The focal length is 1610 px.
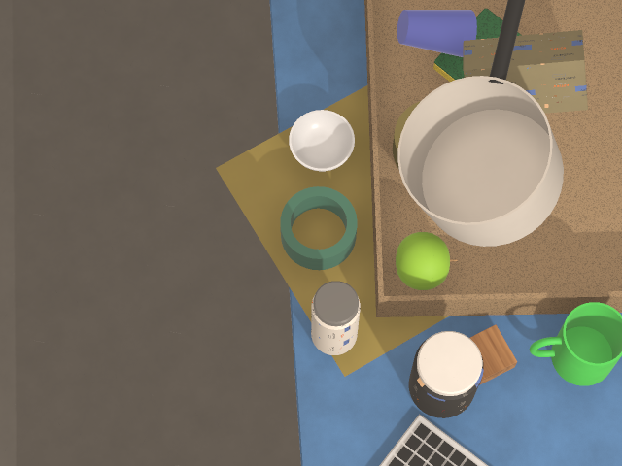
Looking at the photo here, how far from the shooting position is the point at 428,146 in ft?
7.142

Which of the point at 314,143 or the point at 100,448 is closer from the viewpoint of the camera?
the point at 314,143

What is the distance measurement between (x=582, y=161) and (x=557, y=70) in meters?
0.168

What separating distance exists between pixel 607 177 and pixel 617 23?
0.782ft

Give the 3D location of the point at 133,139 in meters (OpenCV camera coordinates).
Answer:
(-0.325, -0.172, 2.956)

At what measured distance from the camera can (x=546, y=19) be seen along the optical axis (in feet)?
7.596

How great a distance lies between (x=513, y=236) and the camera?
210.0 cm

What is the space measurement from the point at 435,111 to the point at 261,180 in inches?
10.66

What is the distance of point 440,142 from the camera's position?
2185 mm

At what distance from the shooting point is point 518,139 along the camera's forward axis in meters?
2.154

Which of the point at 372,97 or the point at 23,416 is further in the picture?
the point at 23,416

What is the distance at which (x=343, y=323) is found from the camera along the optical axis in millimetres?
2017

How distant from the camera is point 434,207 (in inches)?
85.14

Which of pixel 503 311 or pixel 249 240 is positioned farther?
pixel 249 240

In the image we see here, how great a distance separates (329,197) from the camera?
85.67 inches

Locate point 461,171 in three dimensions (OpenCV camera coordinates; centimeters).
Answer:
(20.2, -8.3, 216.5)

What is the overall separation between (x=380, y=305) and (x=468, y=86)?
0.309m

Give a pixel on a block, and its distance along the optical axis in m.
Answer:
[494,353], 2.124 m
